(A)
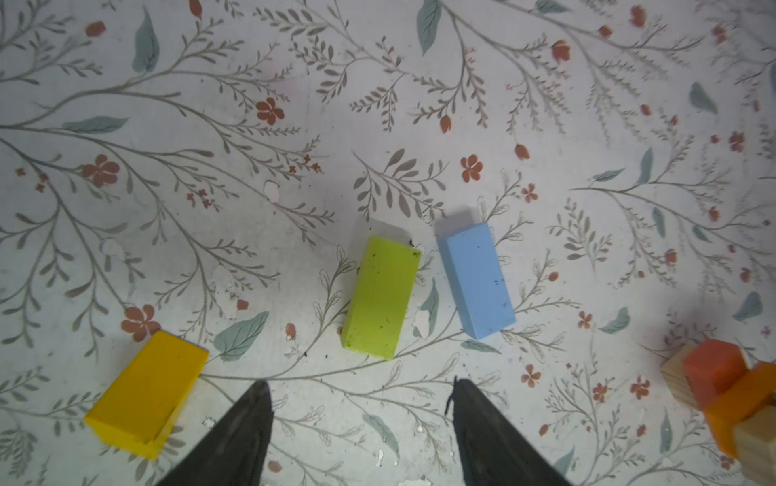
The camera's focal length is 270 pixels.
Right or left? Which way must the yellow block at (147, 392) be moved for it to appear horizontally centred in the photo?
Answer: right
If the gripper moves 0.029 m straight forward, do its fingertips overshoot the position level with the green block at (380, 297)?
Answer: no
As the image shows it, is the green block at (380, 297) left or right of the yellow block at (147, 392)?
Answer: right
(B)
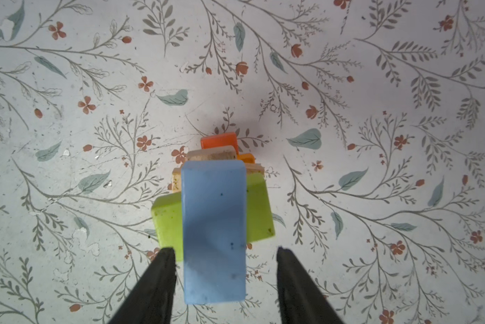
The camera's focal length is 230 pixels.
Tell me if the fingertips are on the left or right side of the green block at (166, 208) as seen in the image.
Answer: right
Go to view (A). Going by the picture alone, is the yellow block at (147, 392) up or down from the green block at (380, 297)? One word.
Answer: down
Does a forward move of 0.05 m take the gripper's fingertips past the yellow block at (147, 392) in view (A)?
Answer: yes
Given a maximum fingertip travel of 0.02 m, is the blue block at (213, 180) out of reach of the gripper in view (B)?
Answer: yes
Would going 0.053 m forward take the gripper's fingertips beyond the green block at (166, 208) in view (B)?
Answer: yes
